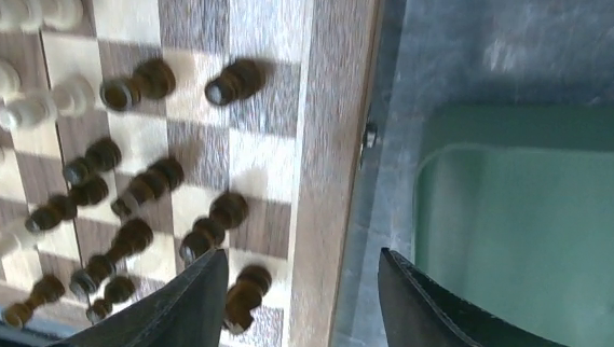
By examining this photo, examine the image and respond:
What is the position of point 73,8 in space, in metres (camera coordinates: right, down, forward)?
(-0.094, -0.067, 0.191)

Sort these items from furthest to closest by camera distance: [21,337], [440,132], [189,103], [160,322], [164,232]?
1. [21,337]
2. [164,232]
3. [189,103]
4. [440,132]
5. [160,322]

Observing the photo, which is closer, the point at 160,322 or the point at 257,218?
the point at 160,322

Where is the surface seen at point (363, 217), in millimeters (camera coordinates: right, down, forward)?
(28, 22, 230)

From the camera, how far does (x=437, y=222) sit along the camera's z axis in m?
0.221

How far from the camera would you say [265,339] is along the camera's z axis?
0.245 metres

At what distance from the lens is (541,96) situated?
0.619 ft

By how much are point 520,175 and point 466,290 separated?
64mm

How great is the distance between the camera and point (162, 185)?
0.200 m

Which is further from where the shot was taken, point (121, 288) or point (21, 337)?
point (21, 337)

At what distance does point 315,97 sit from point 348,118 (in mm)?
15

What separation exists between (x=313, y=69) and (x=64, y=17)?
10.2 centimetres

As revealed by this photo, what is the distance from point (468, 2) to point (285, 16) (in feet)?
0.233

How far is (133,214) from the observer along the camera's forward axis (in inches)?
9.22

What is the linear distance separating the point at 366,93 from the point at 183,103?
0.257 ft

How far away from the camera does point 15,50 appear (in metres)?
0.213

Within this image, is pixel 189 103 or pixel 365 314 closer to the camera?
pixel 189 103

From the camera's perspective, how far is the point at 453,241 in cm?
22.2

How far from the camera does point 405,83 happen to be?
200 mm

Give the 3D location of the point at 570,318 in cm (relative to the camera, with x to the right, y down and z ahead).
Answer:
(12.8, 7.1, 22.0)

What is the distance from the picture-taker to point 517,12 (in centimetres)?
18.0

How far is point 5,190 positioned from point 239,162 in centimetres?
14.0

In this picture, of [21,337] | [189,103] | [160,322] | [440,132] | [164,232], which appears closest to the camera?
[160,322]
